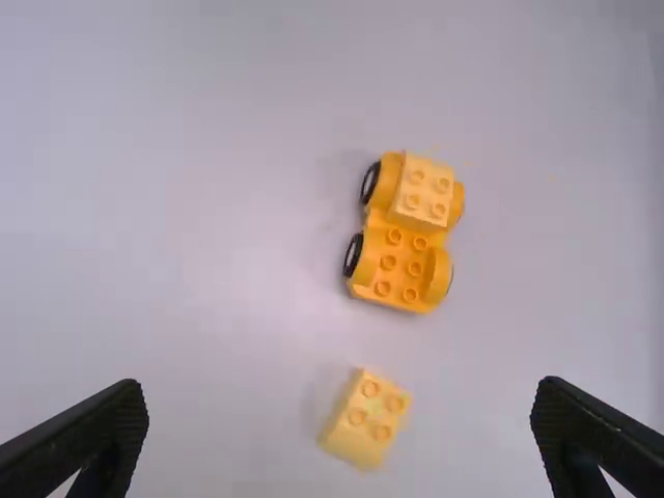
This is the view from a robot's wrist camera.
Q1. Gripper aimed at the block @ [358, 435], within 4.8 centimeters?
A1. Nope

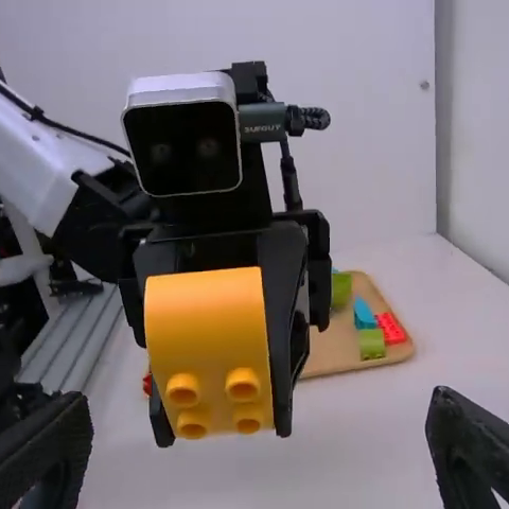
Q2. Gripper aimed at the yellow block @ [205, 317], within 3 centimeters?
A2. Yep

